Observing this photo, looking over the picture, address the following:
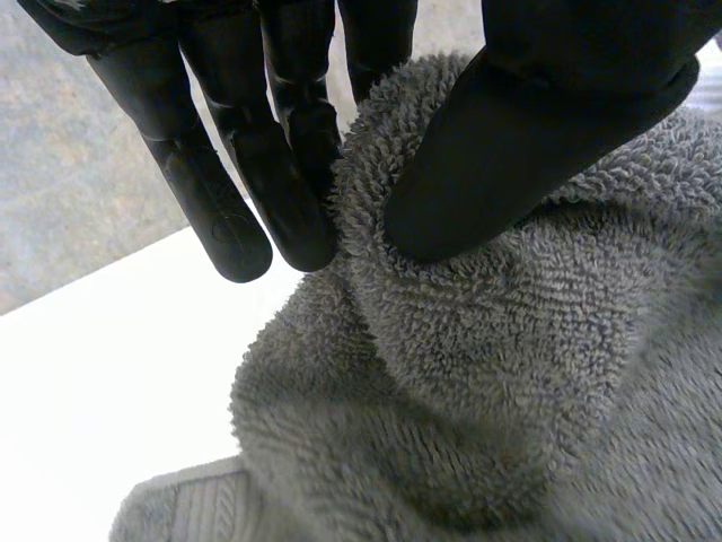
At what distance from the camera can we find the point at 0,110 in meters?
0.512

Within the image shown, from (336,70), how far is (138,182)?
31.9 centimetres

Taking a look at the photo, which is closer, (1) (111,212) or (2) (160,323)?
(2) (160,323)

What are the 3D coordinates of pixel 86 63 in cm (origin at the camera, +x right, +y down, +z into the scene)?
(-33.2, -25.4, 52.8)

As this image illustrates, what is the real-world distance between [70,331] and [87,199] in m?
0.188

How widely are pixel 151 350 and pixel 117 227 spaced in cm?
24.7

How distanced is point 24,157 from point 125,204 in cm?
12.1

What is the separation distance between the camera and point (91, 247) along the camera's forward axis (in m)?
0.598

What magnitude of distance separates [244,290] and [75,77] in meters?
0.336

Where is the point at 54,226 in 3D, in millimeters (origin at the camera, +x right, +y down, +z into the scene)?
(-401, -63, 572)

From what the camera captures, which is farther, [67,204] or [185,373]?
[67,204]

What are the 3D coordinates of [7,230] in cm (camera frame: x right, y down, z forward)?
(-44.9, -5.5, 55.5)

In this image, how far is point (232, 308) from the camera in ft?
1.538

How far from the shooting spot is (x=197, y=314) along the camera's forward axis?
0.473 metres

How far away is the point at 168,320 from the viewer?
474 millimetres

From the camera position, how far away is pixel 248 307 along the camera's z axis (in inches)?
18.33

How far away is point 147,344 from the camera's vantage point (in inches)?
17.57

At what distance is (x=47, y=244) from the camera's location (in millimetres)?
576

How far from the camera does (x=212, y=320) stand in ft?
1.517

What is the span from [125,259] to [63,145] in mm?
159
